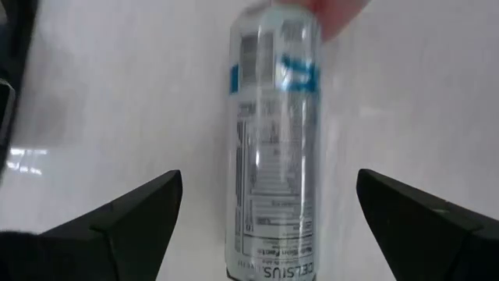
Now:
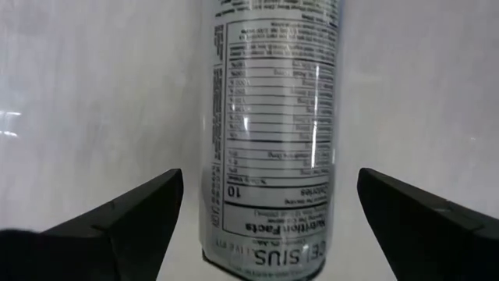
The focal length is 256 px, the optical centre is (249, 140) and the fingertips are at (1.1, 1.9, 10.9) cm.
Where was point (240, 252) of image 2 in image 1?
[254, 269]
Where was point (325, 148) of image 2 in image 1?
[309, 198]
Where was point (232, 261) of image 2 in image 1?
[248, 276]
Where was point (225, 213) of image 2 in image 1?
[244, 242]
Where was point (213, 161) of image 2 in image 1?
[236, 207]
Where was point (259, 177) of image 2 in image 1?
[266, 218]
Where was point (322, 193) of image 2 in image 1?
[308, 228]
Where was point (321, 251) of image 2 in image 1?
[310, 269]
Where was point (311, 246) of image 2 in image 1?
[302, 265]
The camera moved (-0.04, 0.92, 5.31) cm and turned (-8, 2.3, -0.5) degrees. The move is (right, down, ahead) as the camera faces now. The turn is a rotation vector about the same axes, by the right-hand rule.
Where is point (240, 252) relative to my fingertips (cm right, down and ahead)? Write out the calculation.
Match in image 1: (254, 269)
Lens distortion: small
With the camera's turn undone = (254, 269) rotated by (8, -2.3, 0.5) degrees = (243, 227)
Shift in y = 227 - 252 = -25 px
Pixels from centre = 227 - 140 = 87 px
Depth = (focal length × move down - pixels from centre × move ahead) / shift = (256 × 0.92 - 87 × 5.31) / (-25) = (235.52 - 461.97) / (-25) = -226.45 / (-25) = 9.1 cm
Right of the camera = (x - centre x) × depth / focal length = (240 - 249) × 9.1 / 256 = -0.3 cm
Down from the camera = (y - centre y) × depth / focal length = (252 - 140) × 9.1 / 256 = 4.0 cm
Offset = (right, down, depth) - fingertips = (-0.3, 4.0, 9.1) - (1.1, 1.9, 10.9) = (-1.4, 2.1, -1.8) cm
Would closing now pinch that exact spot? maybe
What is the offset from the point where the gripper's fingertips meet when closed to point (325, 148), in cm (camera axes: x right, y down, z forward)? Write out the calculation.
Match in image 1: (309, 198)
Lens distortion: small
With the camera's turn undone = (309, 198) rotated by (8, -2.3, 0.5) degrees = (297, 161)
Shift in x = 297 - 325 = -28 px
Pixels from centre = 297 - 249 = 48 px
Depth = (focal length × move right - pixels from centre × move ahead) / shift = (256 × (-0.04) - 48 × 5.31) / (-28) = (-10.24 - 254.88) / (-28) = -265.12 / (-28) = 9.5 cm
Right of the camera = (x - centre x) × depth / focal length = (325 - 249) × 9.5 / 256 = 2.8 cm
Down from the camera = (y - centre y) × depth / focal length = (148 - 140) × 9.5 / 256 = 0.3 cm
Offset = (right, down, depth) - fingertips = (2.8, 0.3, 9.5) - (1.1, 1.9, 10.9) = (1.7, -1.6, -1.4) cm
Would closing now pinch that exact spot? no
